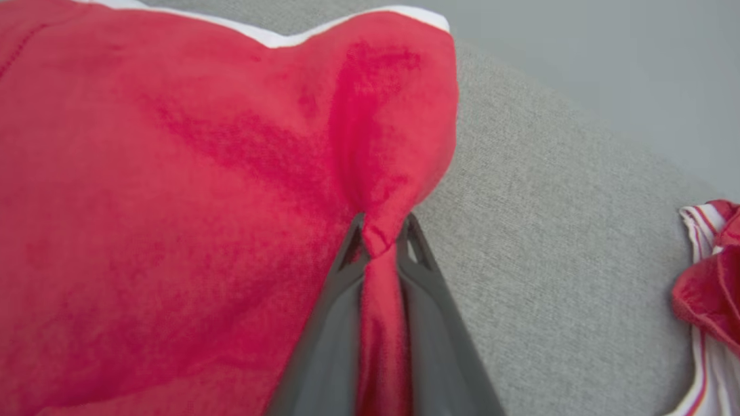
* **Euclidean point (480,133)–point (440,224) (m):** 0.068
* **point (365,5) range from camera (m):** 0.220
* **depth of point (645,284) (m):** 0.181
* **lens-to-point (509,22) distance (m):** 0.477
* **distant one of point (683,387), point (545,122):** point (545,122)
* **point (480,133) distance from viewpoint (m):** 0.191
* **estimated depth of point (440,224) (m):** 0.157
